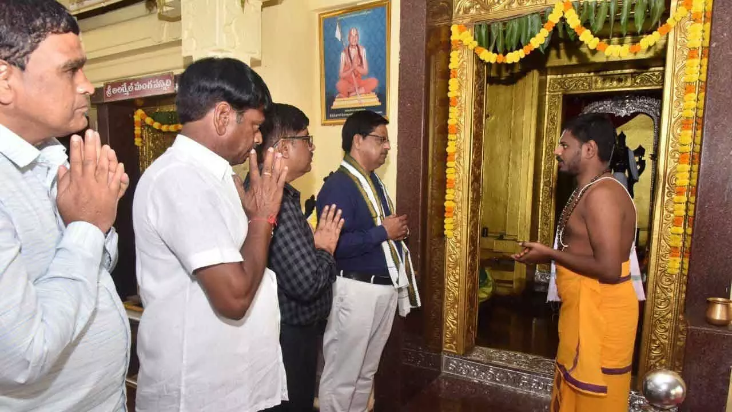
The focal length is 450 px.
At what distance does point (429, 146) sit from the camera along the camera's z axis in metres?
3.48

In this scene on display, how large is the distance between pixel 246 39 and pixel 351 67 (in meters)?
0.87

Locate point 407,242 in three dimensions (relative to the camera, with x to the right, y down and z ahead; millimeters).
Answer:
(321, 281, 3494)

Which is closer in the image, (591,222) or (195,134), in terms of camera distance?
(195,134)

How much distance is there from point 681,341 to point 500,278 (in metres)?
3.15

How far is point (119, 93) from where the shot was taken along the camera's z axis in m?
4.26

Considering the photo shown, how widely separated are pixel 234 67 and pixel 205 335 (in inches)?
32.2

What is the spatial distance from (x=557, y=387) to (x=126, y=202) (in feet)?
15.3

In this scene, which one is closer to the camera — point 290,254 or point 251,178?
point 251,178

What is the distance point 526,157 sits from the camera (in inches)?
235

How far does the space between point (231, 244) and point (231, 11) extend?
2556mm

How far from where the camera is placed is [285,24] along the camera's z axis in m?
3.65

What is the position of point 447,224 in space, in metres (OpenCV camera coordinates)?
(0.65, 0.14, 3.60)

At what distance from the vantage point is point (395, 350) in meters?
3.55

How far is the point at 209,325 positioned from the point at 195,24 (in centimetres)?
276

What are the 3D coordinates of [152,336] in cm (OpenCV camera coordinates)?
(-64, 39, 135)

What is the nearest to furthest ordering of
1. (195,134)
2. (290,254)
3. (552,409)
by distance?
(195,134) < (290,254) < (552,409)

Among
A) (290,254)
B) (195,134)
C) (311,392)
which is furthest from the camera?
(311,392)

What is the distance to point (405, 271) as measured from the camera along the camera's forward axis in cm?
297

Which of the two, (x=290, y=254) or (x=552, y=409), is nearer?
(x=290, y=254)

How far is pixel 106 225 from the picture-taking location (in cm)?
104

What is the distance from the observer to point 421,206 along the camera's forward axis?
3459 millimetres

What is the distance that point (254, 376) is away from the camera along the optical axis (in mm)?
1456
